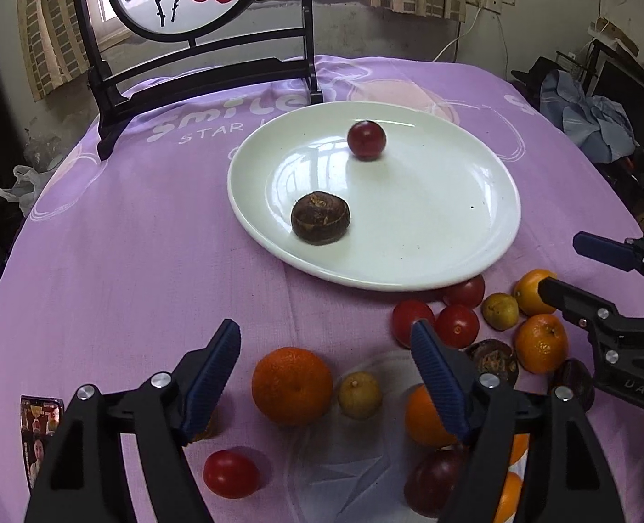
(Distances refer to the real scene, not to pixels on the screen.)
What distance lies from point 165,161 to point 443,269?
314 mm

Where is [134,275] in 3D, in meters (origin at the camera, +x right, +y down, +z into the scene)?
(-0.158, 0.013, 0.200)

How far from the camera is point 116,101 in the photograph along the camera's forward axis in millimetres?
328

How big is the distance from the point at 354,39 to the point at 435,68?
0.57 metres

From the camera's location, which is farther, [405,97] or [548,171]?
[405,97]

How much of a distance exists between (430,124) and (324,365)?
11.06 inches

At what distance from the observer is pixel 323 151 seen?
0.900 ft

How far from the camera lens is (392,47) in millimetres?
816

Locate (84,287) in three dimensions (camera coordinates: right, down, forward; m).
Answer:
(-0.219, 0.026, 0.191)

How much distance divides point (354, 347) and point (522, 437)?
4.78 inches

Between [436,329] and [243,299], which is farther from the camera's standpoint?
[243,299]

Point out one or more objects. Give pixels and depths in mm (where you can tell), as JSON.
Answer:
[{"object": "white plate", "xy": [444, 244], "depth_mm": 207}, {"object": "brown wrinkled fruit", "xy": [321, 222], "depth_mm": 190}, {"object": "small yellow-green fruit", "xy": [359, 394], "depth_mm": 137}, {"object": "red tomato", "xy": [366, 140], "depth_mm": 250}, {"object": "phone", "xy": [37, 431]}]

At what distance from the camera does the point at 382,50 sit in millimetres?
829

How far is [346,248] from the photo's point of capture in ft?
0.67

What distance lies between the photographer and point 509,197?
202 millimetres

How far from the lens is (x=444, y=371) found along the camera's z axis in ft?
0.27

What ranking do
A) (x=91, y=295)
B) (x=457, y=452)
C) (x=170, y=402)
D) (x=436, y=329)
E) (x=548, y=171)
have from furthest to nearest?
(x=548, y=171), (x=91, y=295), (x=436, y=329), (x=457, y=452), (x=170, y=402)

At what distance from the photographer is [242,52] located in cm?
77.2
